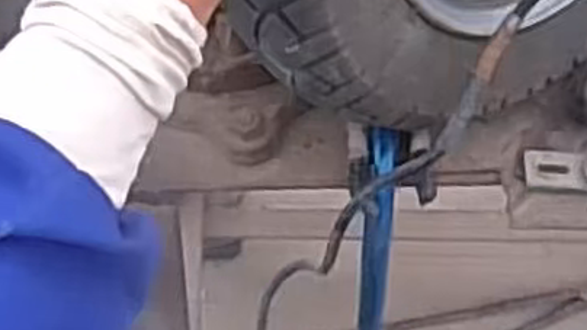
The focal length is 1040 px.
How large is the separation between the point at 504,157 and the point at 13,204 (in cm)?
38.2

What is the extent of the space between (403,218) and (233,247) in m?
0.233

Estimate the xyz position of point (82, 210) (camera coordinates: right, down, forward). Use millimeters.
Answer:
(-66, 14, 320)

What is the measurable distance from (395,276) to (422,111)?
870 millimetres

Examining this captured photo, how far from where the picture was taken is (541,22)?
1.942 ft

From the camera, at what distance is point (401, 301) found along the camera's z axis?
1383 millimetres

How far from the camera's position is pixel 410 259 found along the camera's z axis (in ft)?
4.582

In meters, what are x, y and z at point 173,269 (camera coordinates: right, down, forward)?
(-0.082, 0.071, 0.708)

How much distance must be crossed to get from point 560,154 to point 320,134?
14.7 cm

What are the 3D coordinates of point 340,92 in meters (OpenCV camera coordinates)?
(0.023, -0.035, 0.507)

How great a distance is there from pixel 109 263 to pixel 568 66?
1.223 ft

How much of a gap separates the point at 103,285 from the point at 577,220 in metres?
0.343

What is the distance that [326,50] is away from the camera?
47.6 centimetres

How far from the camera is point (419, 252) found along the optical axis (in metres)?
1.397

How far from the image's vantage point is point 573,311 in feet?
4.600

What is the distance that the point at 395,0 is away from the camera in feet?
1.606

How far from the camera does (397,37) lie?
1.641 ft

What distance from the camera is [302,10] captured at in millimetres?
455
